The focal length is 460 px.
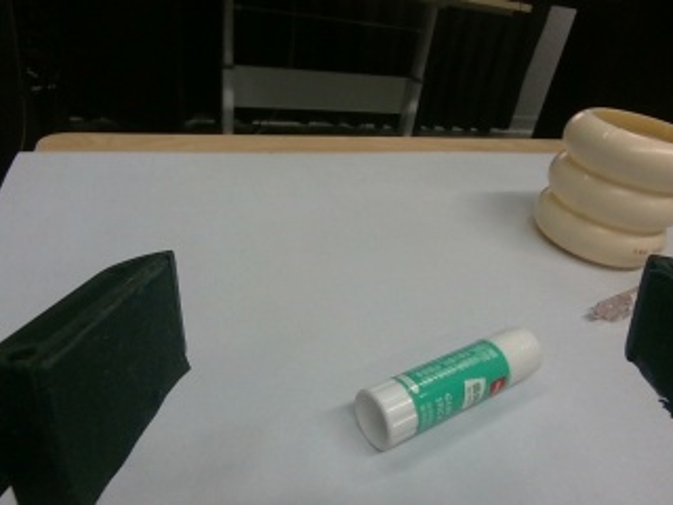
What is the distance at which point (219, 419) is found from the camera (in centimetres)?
19.0

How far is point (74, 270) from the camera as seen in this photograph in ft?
0.84

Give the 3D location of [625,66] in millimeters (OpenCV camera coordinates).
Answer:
(776, -500, 1176)

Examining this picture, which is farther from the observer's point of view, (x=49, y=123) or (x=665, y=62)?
(x=49, y=123)

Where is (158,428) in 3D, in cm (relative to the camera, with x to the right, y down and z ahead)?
(-7.0, 7.0, 18.3)

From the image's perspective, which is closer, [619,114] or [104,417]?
[104,417]

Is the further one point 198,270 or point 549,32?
point 549,32

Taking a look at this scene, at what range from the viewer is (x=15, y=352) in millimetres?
59

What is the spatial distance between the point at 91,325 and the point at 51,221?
0.27 m

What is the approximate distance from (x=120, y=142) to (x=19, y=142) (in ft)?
3.78

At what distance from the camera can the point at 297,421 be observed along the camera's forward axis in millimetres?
194

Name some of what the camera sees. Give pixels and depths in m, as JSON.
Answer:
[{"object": "holder", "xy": [625, 184], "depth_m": 0.305}, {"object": "glue stick", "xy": [449, 386], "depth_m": 0.190}]

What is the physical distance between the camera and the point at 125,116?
5.886ft

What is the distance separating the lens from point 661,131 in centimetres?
34.7

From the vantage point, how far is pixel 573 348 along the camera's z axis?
10.11 inches

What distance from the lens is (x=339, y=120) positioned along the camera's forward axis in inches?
90.42

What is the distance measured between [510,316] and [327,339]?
4.62 inches

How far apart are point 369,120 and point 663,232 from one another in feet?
6.92
